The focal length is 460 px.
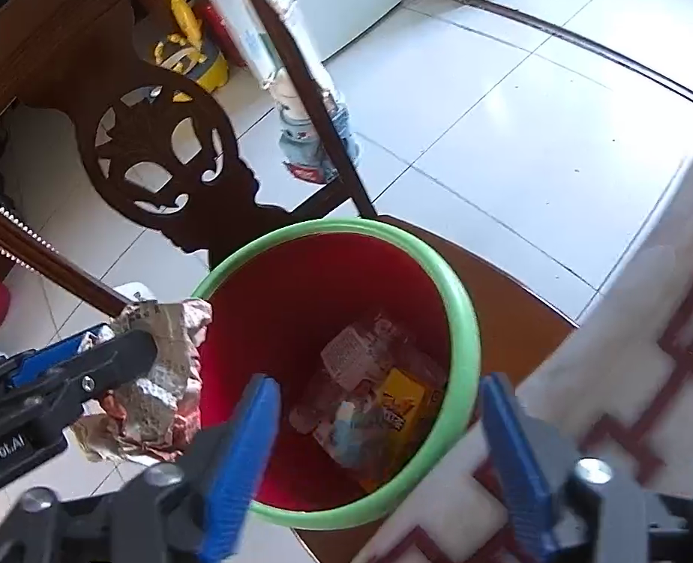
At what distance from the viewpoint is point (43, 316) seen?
4.832ft

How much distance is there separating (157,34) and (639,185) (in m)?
2.03

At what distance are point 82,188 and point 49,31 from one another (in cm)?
163.3

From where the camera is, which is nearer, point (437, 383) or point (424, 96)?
point (437, 383)

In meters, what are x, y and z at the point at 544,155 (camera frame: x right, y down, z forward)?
(0.516, -0.330, 1.098)

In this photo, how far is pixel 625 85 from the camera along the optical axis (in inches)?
43.41

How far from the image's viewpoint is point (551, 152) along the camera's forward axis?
3.593ft

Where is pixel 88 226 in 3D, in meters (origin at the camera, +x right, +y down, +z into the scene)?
(-1.005, -0.205, 1.580)

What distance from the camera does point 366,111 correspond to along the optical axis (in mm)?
1355

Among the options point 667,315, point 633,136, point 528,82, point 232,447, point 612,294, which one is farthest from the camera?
point 528,82

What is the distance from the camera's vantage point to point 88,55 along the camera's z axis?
1.164 ft

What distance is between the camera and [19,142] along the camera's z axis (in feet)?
7.26

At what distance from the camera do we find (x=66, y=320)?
4.639 feet

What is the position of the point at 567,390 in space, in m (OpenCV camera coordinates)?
(0.107, 0.054, 0.203)

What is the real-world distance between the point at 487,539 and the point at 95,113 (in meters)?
0.48

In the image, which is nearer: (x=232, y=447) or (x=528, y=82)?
(x=232, y=447)

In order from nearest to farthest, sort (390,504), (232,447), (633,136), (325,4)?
(232,447)
(390,504)
(633,136)
(325,4)

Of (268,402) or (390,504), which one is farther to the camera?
(390,504)

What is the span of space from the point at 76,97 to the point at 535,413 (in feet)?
1.53

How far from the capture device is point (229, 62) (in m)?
1.66

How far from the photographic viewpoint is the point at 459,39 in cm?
138.1

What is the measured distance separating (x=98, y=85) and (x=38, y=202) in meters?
1.89

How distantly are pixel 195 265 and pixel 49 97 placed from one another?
0.98 metres
